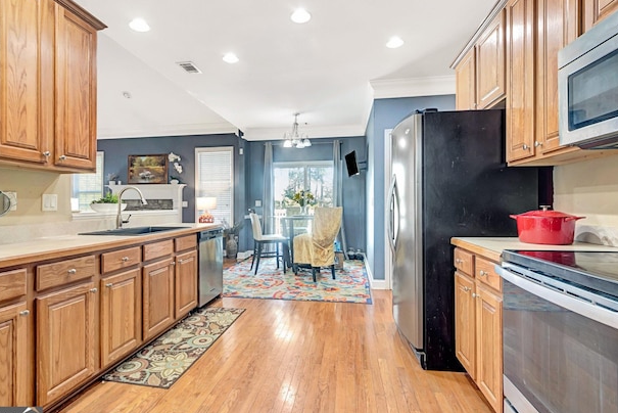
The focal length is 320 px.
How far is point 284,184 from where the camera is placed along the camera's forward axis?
6983mm

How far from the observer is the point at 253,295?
382 centimetres

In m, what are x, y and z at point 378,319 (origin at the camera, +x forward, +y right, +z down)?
(3.07, 0.67, 1.10)

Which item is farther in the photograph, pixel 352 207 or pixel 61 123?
pixel 352 207

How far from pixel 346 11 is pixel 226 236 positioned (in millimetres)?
4858

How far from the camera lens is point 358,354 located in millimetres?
2345

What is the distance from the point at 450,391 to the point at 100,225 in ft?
9.74

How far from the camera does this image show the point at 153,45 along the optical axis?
310 centimetres

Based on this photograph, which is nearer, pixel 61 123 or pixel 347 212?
pixel 61 123

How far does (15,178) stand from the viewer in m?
2.01

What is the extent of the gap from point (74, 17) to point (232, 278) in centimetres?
355

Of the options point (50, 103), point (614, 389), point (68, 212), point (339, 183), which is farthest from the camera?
point (339, 183)

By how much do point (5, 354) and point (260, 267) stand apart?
166 inches

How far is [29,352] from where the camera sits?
1462mm

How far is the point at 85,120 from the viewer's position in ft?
7.12

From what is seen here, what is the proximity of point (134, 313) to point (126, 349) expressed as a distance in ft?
0.76

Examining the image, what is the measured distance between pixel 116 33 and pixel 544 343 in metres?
3.72

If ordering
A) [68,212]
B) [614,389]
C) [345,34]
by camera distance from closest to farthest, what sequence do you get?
[614,389]
[68,212]
[345,34]

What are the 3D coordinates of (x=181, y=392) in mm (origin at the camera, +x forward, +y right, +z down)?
(1842, -755, 1096)

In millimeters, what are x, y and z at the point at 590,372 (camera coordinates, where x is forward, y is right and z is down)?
(920, 815, 480)

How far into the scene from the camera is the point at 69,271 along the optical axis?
1.67m

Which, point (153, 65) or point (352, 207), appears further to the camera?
point (352, 207)

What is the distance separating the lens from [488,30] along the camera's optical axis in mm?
2253
